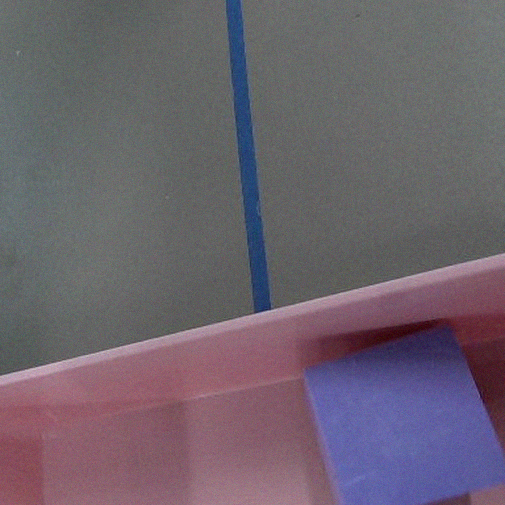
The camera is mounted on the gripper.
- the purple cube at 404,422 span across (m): 0.06
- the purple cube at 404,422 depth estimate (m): 0.23
